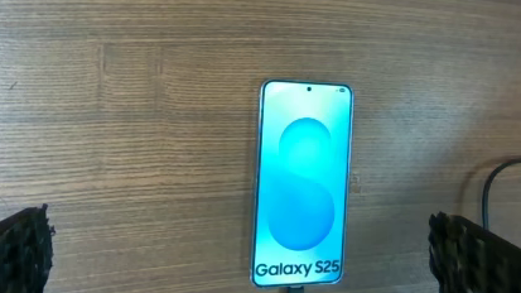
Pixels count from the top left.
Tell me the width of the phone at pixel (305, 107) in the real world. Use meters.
Close to 0.069m.

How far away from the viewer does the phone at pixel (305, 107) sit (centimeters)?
Estimated at 29.3cm.

